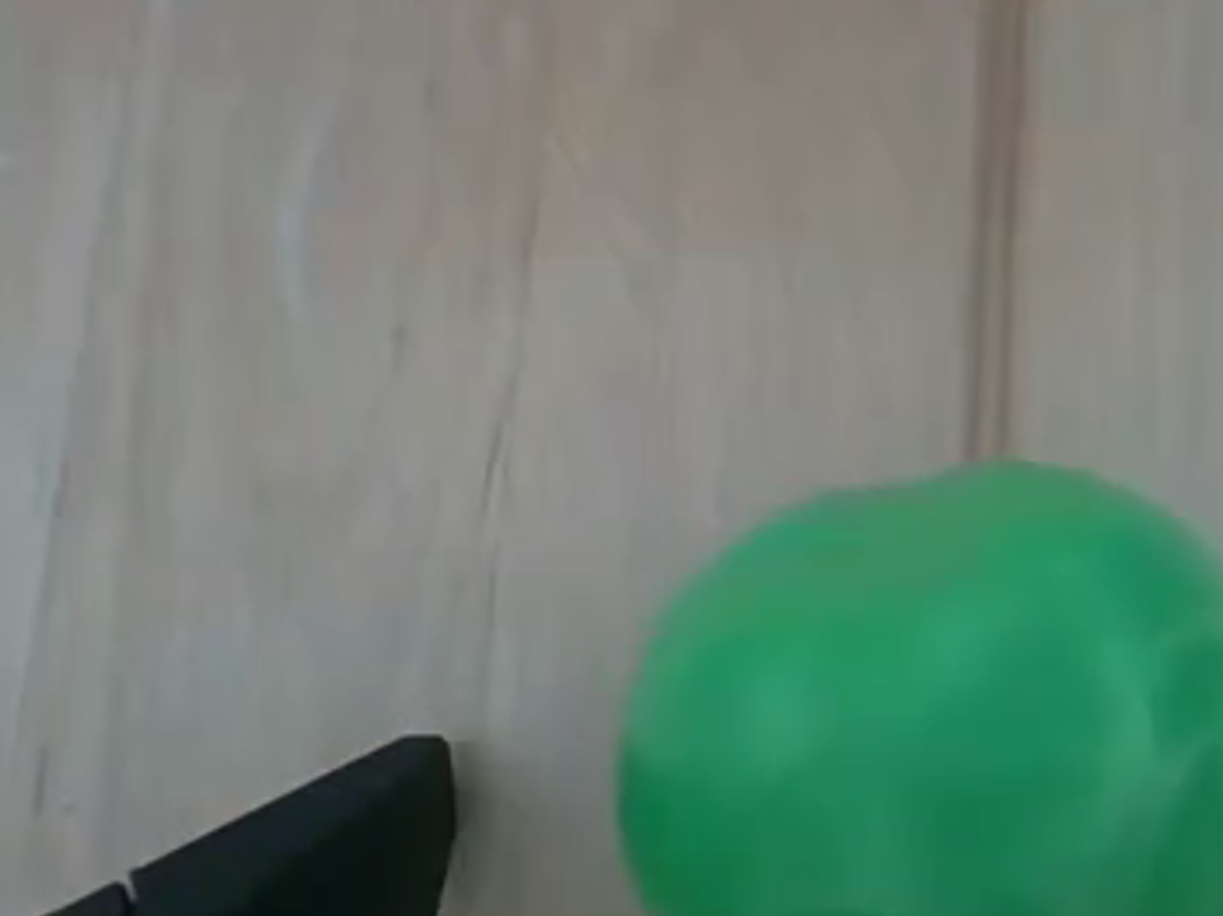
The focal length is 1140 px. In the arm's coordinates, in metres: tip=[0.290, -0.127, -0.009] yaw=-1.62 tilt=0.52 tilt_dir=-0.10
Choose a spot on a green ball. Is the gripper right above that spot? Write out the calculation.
Green ball: pixel (959, 812)
Where the gripper would land: (868, 797)
Error right in the picture ≈ 0.003 m
Error up in the picture ≈ -0.001 m
Picture right, in the arm's axes = (cos(yaw), sin(yaw)) = (cos(-1.62), sin(-1.62)) = (-0.049, -0.999)
Picture up, in the arm's axes = (-sin(yaw), cos(yaw)) = (0.999, -0.049)
Move = error right × picture right + error up × picture up = 0.003 × (-0.049, -0.999) + (-0.001) × (0.999, -0.049) = (-0.001, -0.003) m
Goal = tip + move = (0.290, -0.127) + (-0.001, -0.003) = (0.289, -0.130) m
Length of the move = √((-0.001)² + (-0.003)²) = 0.003 m
Lined up (within 0.02 m)? 0.003 < 0.02, so yes
